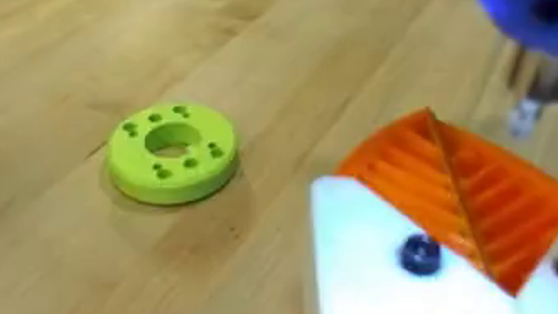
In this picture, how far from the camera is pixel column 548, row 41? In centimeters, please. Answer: 8.4 cm
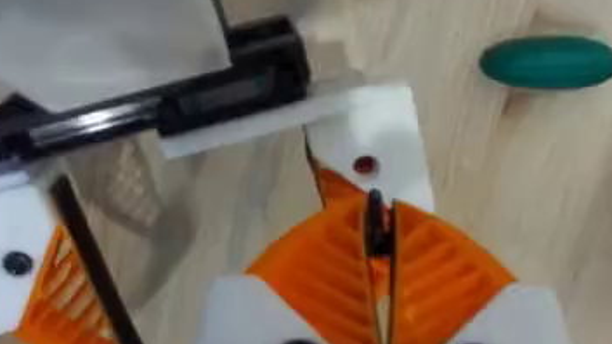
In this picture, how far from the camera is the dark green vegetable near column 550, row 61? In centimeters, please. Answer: 38.8 cm
